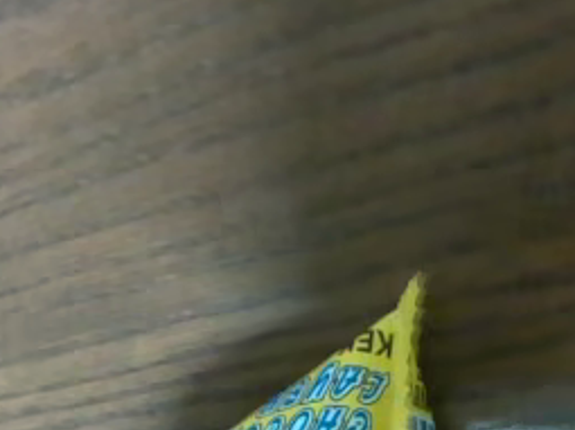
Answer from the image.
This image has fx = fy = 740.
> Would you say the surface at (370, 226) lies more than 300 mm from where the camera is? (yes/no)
no
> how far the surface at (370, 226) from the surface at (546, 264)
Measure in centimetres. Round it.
3 cm
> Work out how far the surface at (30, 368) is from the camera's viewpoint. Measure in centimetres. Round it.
14 cm
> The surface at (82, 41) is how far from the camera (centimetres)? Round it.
13 cm
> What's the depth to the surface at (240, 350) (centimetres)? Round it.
12 cm
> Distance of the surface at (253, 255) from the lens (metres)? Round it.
0.12 m
